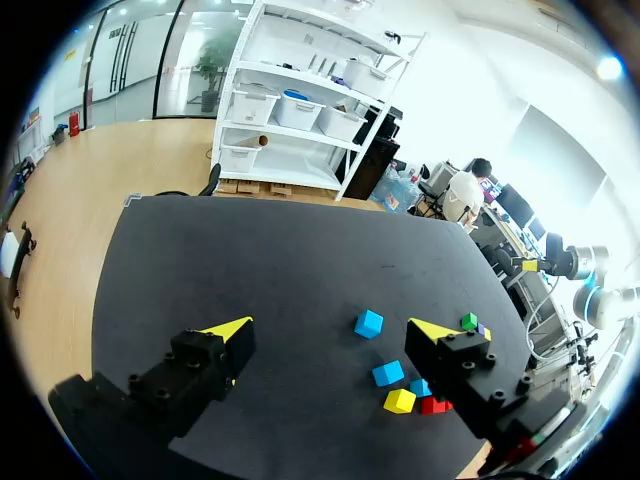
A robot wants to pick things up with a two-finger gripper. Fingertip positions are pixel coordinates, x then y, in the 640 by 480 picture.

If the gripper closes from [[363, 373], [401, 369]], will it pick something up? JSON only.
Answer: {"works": true}

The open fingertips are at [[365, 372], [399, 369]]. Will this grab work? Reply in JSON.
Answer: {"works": true}

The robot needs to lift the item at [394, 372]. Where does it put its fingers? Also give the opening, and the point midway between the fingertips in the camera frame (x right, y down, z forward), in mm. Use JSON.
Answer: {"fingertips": [[385, 359], [394, 385]], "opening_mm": 47, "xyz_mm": [92, 195, 268]}

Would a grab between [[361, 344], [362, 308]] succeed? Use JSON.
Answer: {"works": true}

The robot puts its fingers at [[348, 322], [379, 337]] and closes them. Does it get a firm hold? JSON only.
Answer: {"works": true}

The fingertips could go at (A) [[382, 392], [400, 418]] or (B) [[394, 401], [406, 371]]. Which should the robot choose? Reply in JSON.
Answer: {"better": "A", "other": "finger_hits_object"}

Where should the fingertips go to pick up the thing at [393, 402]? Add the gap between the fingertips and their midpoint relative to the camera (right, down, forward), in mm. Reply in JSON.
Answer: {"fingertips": [[386, 416], [400, 386]], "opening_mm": 57, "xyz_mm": [94, 230, 236]}

